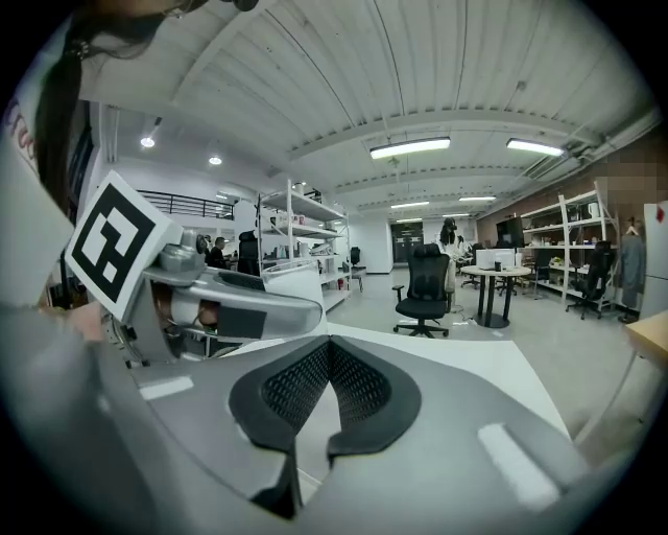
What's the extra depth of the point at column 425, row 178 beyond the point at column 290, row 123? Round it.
1.0 meters farther.
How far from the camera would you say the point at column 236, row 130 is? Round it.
Depth: 1.1 meters.
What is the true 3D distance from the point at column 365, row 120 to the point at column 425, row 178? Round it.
Roughly 1.6 meters.
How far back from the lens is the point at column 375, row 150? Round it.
Depth: 1.5 meters.
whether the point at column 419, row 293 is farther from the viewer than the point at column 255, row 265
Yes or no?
no
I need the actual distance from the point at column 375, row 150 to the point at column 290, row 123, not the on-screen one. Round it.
roughly 0.9 meters
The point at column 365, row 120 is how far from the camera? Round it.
Roughly 1.3 meters from the viewpoint.
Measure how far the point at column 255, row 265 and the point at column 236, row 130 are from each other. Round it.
Roughly 1.4 meters.
